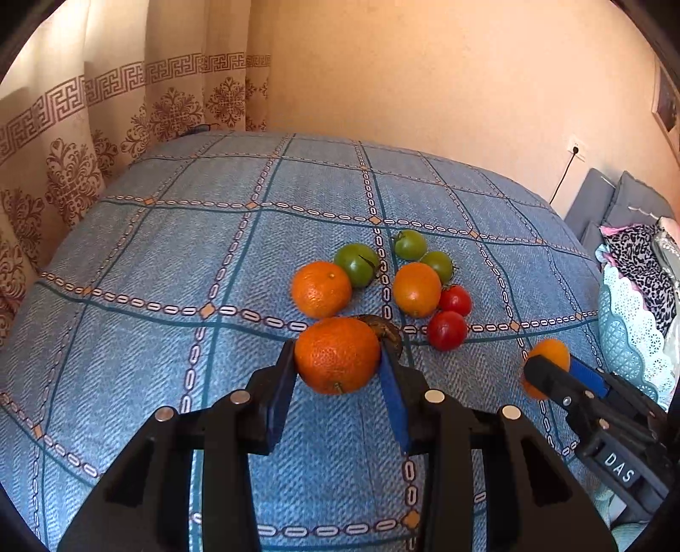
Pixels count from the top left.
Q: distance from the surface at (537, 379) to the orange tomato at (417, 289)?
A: About 105 mm.
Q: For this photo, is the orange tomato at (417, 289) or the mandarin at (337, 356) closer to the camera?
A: The mandarin.
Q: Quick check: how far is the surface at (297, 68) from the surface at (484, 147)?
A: About 869 mm.
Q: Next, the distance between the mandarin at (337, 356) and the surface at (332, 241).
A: About 148 mm.
